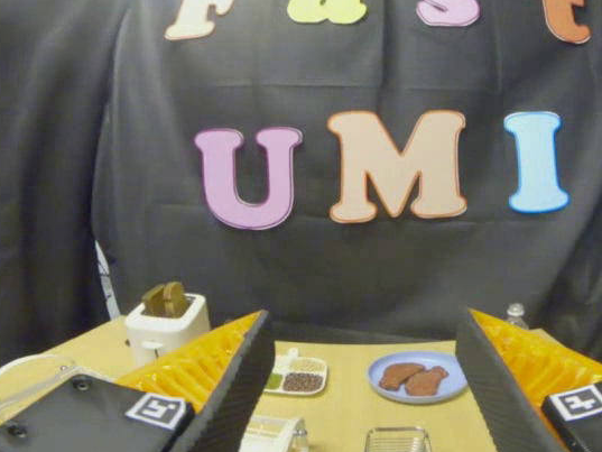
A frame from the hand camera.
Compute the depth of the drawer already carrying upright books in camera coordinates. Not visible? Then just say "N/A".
N/A

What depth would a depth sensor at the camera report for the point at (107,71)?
The point at (107,71) lies at roughly 41 in from the camera.

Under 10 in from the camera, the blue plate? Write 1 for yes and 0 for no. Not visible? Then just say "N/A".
0

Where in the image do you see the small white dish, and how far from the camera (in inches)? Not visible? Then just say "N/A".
(296,375), 28 in

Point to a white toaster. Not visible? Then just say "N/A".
(166,323)

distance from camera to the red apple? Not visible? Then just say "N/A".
N/A

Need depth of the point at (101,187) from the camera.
In this image, the depth of the point at (101,187) is roughly 43 in.

